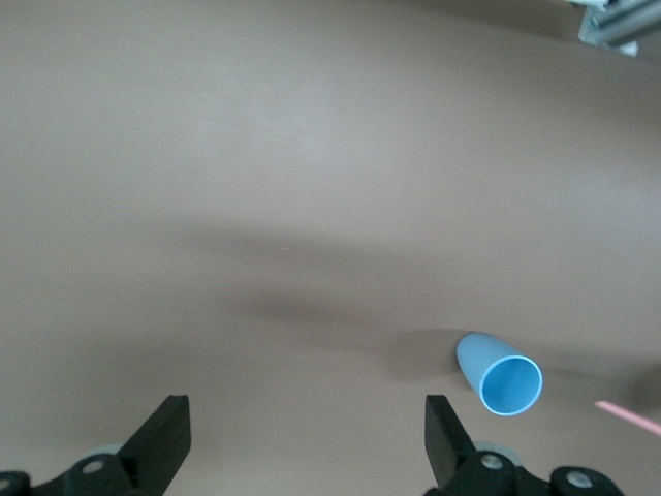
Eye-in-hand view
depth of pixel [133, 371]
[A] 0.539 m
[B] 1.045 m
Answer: A
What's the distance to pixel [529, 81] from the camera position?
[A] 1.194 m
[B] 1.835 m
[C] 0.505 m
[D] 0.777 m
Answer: C
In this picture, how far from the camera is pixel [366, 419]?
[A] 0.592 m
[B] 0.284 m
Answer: A
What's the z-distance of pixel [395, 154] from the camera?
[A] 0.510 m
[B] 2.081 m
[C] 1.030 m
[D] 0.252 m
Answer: A
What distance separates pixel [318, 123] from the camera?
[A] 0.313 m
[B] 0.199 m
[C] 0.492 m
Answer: C
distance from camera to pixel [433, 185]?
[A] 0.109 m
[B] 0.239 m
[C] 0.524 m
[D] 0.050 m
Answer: C
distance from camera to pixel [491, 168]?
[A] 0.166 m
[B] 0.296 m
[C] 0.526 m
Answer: C
